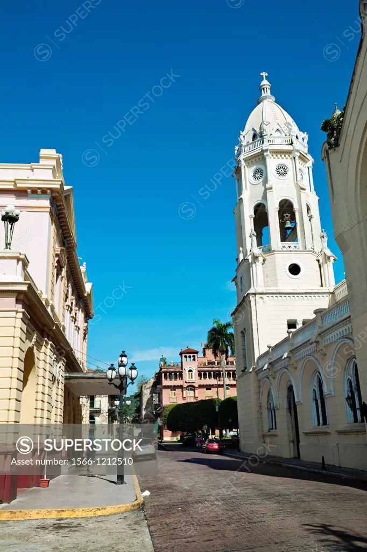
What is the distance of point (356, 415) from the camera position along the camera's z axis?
18969 mm

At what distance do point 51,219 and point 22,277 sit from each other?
5.89 metres

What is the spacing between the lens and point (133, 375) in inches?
688

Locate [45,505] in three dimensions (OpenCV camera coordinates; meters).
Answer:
(-3.22, 5.35, 11.40)

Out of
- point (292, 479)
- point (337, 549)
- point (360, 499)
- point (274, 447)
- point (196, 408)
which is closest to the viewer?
point (337, 549)

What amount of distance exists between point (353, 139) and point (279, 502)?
11.9 m

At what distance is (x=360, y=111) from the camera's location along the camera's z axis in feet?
53.4

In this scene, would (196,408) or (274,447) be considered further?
(196,408)

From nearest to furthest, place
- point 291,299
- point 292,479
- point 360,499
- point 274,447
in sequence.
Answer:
1. point 360,499
2. point 292,479
3. point 274,447
4. point 291,299

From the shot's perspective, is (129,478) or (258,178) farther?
(258,178)

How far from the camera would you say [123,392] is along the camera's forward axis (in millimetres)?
17094

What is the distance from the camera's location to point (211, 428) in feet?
218

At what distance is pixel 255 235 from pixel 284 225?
3.81 metres

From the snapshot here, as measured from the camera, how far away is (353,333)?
1669 cm

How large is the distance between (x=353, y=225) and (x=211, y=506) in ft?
33.9

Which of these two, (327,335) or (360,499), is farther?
(327,335)

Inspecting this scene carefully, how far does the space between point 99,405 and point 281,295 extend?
40.7 meters

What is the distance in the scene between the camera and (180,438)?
239 ft

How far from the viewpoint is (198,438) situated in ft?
170

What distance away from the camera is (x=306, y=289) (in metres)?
36.2

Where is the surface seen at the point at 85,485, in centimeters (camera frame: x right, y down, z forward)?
(-323, 689, 1608)

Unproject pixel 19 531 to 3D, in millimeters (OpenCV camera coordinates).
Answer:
(-3066, 4753, 9125)

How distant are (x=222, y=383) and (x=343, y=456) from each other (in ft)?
201
